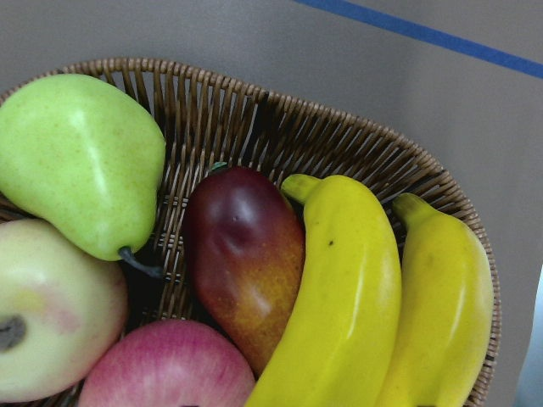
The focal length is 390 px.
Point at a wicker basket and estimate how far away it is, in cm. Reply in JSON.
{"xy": [214, 116], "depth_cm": 21.6}
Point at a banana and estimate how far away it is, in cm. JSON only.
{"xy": [331, 358], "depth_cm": 14.1}
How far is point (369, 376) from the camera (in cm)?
14.4
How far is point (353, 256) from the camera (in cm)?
15.6
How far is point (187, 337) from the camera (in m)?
0.177
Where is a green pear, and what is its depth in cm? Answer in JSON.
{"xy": [83, 148], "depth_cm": 16.0}
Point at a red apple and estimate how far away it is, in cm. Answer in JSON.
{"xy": [170, 362], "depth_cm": 16.8}
